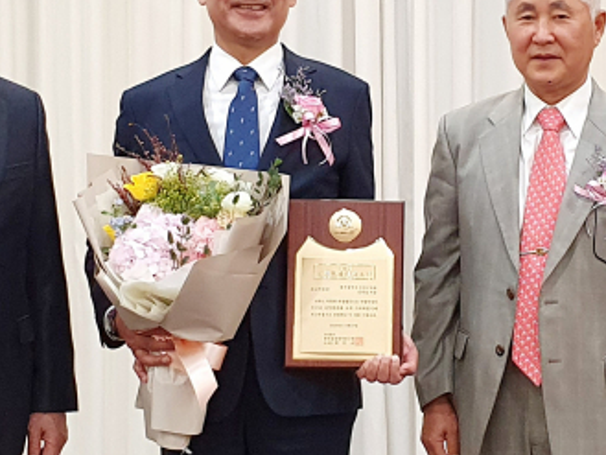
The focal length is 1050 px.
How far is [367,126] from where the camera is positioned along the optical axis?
96.6 inches

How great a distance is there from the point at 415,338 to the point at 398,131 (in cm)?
166

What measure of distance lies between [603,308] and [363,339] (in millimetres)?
523

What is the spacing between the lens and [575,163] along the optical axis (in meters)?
2.28

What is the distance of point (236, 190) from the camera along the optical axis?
209 cm

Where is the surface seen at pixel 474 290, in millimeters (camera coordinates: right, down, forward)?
(382, 140, 2336)

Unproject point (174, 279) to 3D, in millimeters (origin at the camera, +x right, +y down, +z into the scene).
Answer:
(-246, 98, 2026)

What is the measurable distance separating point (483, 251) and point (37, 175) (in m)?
1.02

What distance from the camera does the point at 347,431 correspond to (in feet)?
7.74

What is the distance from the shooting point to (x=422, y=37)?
3855 mm

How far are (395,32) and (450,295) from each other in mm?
1735

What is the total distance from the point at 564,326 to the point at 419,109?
1.78m

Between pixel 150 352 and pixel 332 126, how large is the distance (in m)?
0.62

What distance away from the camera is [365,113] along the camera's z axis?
2439 mm

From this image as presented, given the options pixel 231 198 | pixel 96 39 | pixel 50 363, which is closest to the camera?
pixel 231 198

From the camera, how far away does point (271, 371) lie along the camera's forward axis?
7.40 ft

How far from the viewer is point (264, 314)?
2281 mm

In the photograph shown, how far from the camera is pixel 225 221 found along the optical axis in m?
2.06

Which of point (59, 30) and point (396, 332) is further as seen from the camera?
point (59, 30)

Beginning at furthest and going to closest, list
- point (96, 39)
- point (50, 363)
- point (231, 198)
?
point (96, 39)
point (50, 363)
point (231, 198)

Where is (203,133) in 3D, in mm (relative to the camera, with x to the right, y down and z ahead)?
(-217, -206, 2313)

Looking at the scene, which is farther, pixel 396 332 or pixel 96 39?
pixel 96 39
